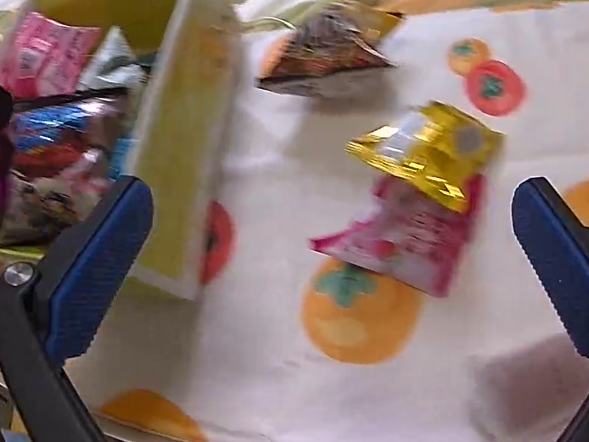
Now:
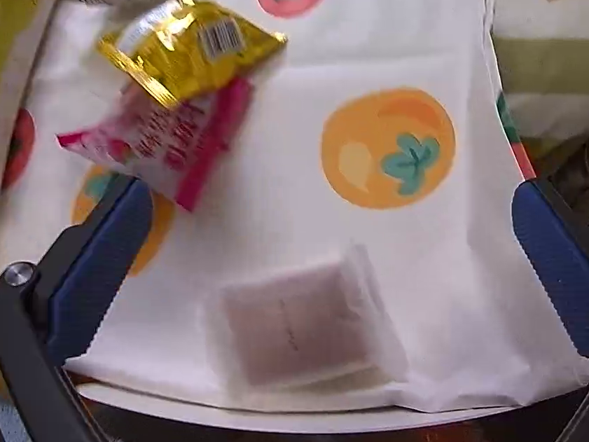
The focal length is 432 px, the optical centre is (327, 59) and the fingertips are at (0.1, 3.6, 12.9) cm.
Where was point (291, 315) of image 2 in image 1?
[561, 368]
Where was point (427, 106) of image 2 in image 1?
out of view
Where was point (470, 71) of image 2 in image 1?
out of view
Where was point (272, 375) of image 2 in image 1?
[535, 420]
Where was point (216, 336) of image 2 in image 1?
[479, 400]
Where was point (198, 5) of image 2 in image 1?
[445, 110]
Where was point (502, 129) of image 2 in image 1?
out of view
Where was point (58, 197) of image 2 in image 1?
[281, 295]
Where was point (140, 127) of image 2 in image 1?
[402, 227]
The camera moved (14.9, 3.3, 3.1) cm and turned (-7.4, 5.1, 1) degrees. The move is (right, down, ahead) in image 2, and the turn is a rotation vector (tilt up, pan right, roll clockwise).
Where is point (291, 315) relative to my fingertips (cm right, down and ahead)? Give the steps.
Same point in image 1: (561, 368)
Lens distortion: too large to triangulate
Depth ≈ 19.2 cm
Right of the camera ≈ -1.8 cm
Down from the camera ≈ 13.0 cm
Offset = (right, down, depth) − fingertips = (-1.8, 13.0, 19.2) − (0.1, 3.6, 12.9) = (-1.9, 9.4, 6.3) cm
Between the fingers? no
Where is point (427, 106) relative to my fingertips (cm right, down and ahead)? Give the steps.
Same point in image 1: out of view, so can't triangulate
Depth ≈ 28.1 cm
Right of the camera = (x − centre x) × depth ÷ focal length = (427 − 327) × 28.1 ÷ 432 = 6.5 cm
Down from the camera = (y − centre y) × depth ÷ focal length = (106 − 59) × 28.1 ÷ 432 = 3.1 cm
Offset = (right, down, depth) − fingertips = (6.5, 3.1, 28.1) − (0.1, 3.6, 12.9) = (6.4, -0.5, 15.2) cm
Between the fingers? no
